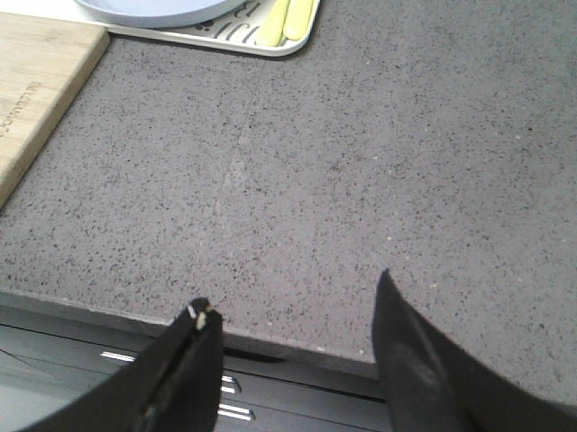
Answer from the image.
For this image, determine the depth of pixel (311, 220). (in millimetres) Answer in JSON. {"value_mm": 325}
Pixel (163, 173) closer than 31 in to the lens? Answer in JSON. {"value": true}
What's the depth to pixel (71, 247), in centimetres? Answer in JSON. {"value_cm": 31.7}
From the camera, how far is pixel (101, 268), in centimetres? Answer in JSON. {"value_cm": 30.7}
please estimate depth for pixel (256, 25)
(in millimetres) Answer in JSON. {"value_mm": 441}
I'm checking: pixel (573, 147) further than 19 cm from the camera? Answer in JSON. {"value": true}
